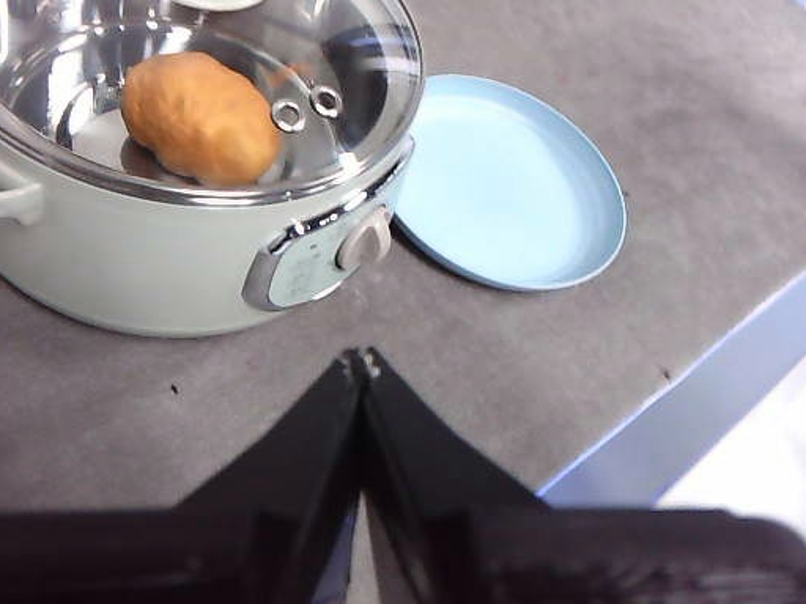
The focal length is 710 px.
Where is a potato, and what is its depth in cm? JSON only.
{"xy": [192, 109], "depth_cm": 36.6}
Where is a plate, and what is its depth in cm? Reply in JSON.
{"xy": [510, 202], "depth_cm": 53.0}
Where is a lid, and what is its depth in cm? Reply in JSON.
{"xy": [38, 18], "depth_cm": 37.2}
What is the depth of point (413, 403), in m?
0.107
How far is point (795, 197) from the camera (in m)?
0.635
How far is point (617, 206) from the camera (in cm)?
53.7
